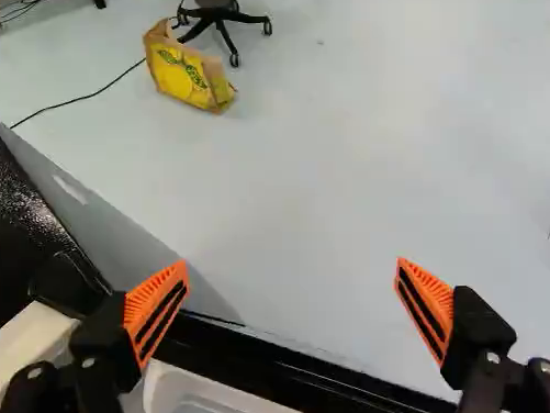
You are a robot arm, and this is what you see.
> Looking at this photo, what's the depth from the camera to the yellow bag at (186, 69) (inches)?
53 inches
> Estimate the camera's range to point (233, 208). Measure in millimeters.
1212 millimeters
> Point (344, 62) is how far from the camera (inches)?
64 inches
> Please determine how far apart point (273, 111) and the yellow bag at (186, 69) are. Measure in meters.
0.48 meters
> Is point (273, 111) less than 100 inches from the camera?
Yep
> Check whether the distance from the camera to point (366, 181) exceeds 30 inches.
Yep
